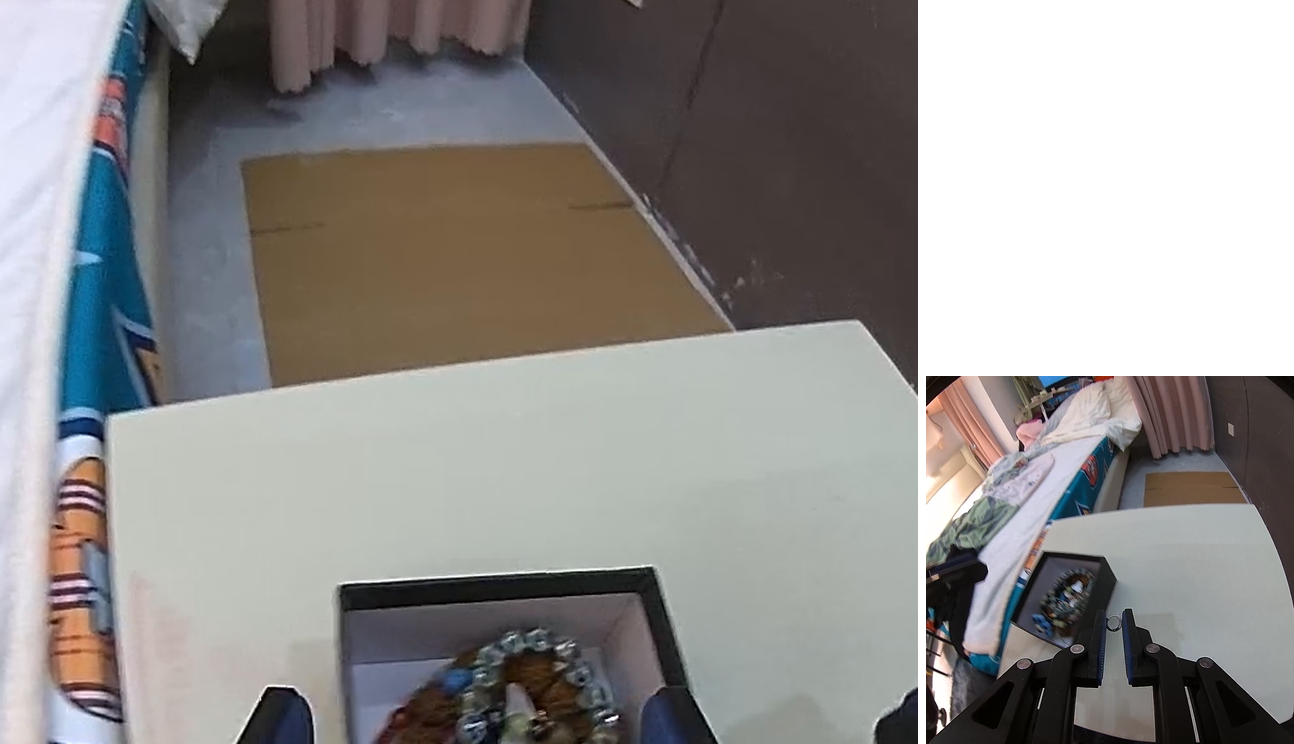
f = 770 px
As the crow flies, point (303, 304) to the white table at (590, 450) is 0.795 m.
Checking point (249, 180) against the white table at (590, 450), the farther from the camera turns out to be point (249, 180).
The camera is separated from point (71, 415) by 0.336 m.
Comparing how far point (462, 156) and point (122, 167) are from the camera, the farther is point (462, 156).
